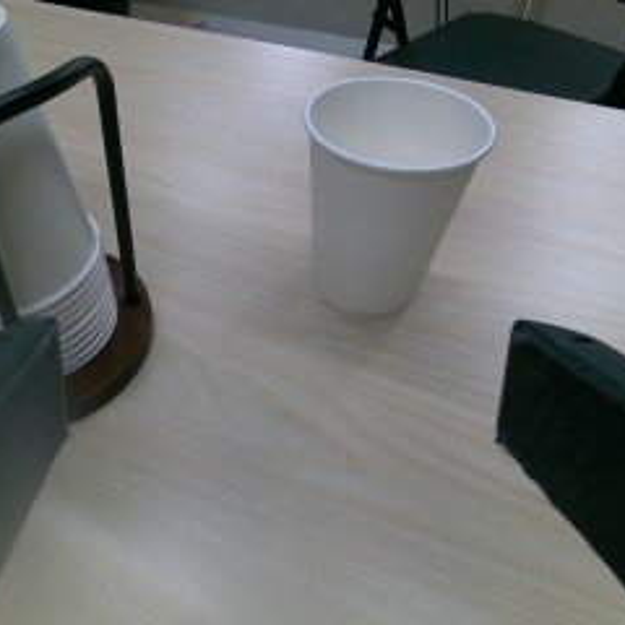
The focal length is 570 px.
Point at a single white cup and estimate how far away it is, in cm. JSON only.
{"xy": [394, 188], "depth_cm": 20.9}
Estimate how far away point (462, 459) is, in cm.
22.1
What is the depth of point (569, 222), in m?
0.32
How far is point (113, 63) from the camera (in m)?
0.48
